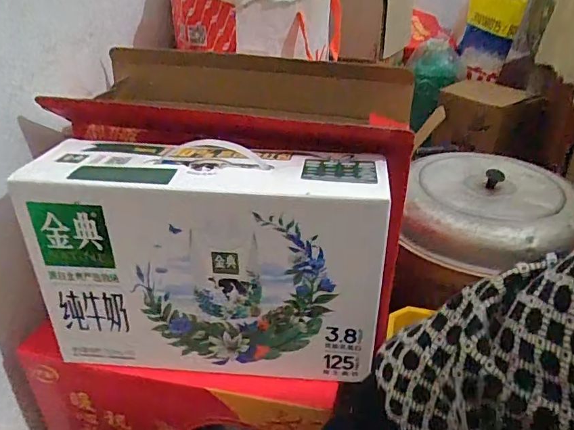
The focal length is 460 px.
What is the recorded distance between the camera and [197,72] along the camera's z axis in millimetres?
570

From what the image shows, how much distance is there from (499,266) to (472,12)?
840mm

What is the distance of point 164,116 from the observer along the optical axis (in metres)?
0.470

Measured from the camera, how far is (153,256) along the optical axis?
1.404ft

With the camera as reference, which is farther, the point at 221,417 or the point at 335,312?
the point at 221,417

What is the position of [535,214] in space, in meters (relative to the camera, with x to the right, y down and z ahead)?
(0.361, 0.000, 0.660)

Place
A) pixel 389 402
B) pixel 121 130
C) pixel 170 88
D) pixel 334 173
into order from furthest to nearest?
pixel 170 88 > pixel 121 130 > pixel 334 173 > pixel 389 402

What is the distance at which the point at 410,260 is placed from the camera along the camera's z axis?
668mm

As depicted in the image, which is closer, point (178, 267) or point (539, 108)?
point (178, 267)

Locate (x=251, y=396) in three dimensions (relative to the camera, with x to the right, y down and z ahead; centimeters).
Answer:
(-3.5, 18.1, 46.4)

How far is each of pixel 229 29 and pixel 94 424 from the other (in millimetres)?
517

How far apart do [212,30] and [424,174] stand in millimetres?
397

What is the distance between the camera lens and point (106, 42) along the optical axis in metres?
0.616

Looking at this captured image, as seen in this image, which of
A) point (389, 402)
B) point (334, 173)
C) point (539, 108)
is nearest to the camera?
point (389, 402)

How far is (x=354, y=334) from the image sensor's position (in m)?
0.445

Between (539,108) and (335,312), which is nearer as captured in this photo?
(335,312)

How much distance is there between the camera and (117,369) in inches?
19.51

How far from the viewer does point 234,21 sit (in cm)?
61.5

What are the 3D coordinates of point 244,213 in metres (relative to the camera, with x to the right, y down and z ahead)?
(-0.035, -0.001, 0.393)

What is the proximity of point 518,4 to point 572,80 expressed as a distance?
1.264 feet

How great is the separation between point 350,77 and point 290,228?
9.30 inches

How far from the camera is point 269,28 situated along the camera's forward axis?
2.081 ft

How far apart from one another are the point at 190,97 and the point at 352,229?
322 millimetres
